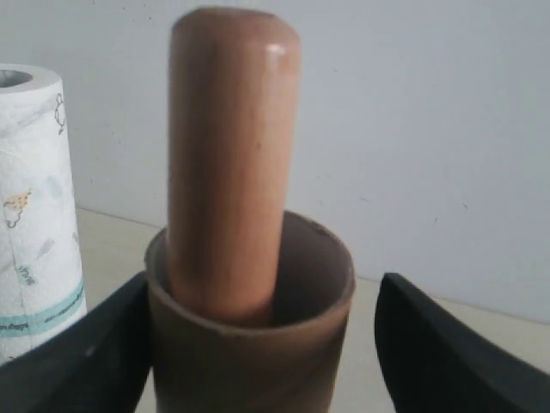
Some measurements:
lateral gap to the roll at (43, 297)	left by 6.7 inches
axial distance tip to the roll at (43, 297)	6.7 inches
